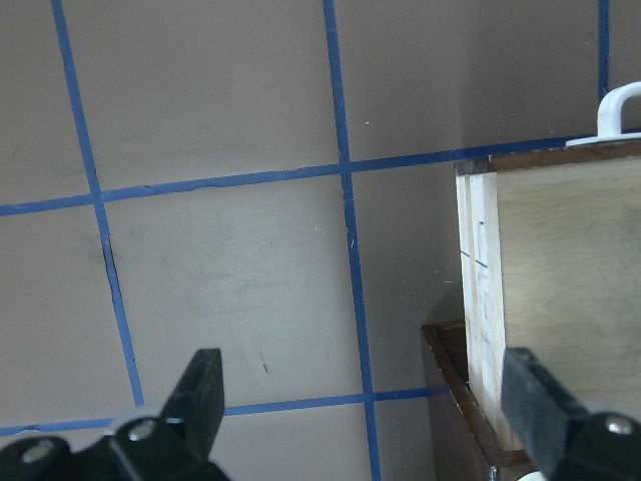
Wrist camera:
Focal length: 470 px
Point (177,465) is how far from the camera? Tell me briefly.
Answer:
81 mm or so.
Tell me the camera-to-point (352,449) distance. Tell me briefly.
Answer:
About 488 mm from the camera.
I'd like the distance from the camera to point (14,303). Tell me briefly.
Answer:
Maybe 462 mm.
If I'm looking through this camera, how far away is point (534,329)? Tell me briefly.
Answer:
Around 335 mm.
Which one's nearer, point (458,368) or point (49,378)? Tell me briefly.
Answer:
Point (458,368) is the nearer one.
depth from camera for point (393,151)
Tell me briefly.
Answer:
432 mm or so.
